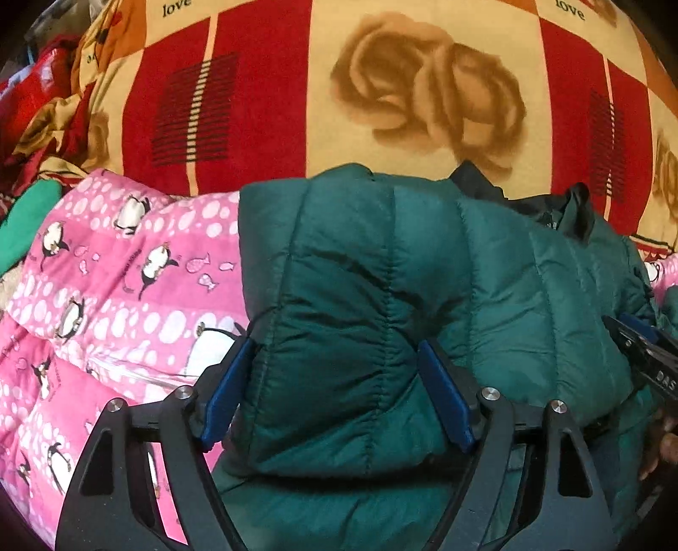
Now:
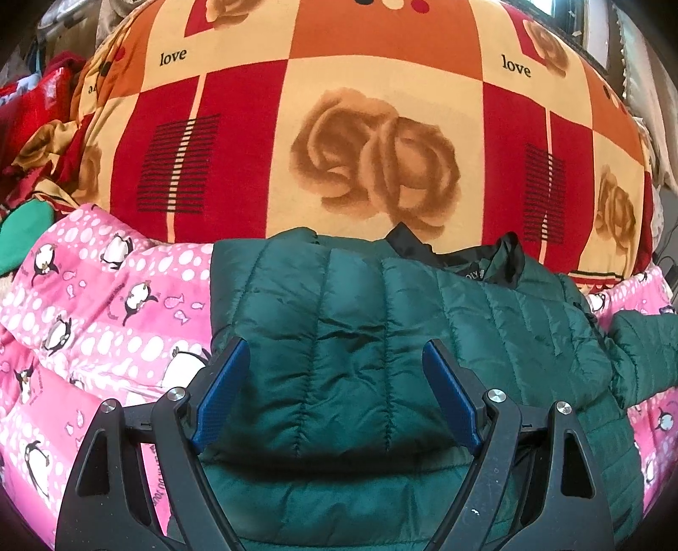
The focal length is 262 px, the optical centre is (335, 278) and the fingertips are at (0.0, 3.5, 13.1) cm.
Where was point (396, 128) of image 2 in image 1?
[452, 55]
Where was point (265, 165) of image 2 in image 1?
[300, 96]
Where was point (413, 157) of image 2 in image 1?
[475, 87]
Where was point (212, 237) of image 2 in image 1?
[241, 183]
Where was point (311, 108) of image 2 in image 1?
[349, 33]
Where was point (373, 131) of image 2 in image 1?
[426, 56]
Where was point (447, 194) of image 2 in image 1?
[514, 132]
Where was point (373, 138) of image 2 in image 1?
[427, 64]
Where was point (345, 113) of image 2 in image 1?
[392, 36]
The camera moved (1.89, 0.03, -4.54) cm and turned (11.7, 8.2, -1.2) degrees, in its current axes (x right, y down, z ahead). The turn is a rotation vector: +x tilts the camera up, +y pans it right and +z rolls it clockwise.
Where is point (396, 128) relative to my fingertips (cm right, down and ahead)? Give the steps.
Match in image 1: (452, 55)
Lens distortion: too large to triangulate
Estimated depth ≈ 26.2 cm
Right of the camera ≈ 7.0 cm
Down from the camera ≈ -17.3 cm
From the fingertips = (right, down, depth) - fingertips = (7.0, -17.3, 26.2) - (0.0, 3.5, 13.1) = (7.0, -20.8, 13.1) cm
If I closed now, would that point be between the fingertips? no
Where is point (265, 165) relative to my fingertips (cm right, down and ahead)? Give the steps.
Match in image 1: (300, 96)
Lens distortion: too large to triangulate
Estimated depth ≈ 27.6 cm
Right of the camera ≈ -8.1 cm
Down from the camera ≈ -13.1 cm
From the fingertips = (right, down, depth) - fingertips = (-8.1, -13.1, 27.6) - (0.0, 3.5, 13.1) = (-8.1, -16.6, 14.5) cm
If I closed now, would that point be between the fingertips? no
